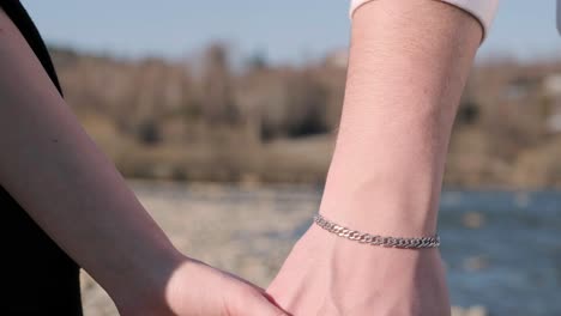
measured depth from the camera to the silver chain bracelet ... 752 mm
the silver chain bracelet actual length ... 65 mm
